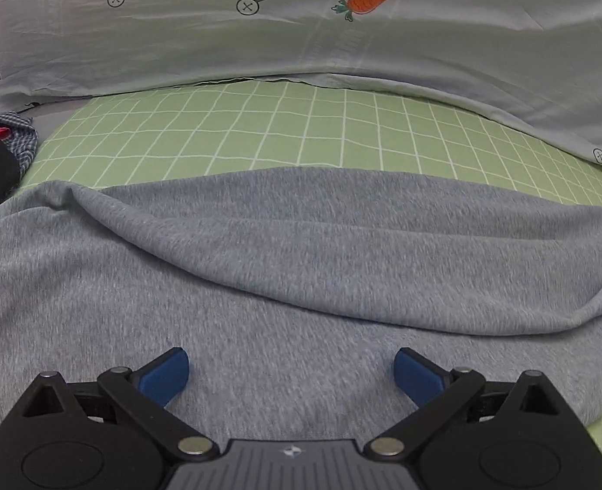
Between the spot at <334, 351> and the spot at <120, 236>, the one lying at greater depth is the spot at <120, 236>.
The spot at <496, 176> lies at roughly 11.7 in from the camera.
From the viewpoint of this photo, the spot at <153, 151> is 11.4 in away.
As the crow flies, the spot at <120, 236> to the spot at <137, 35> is 13.4 in.
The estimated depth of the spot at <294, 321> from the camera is 6.8 in.
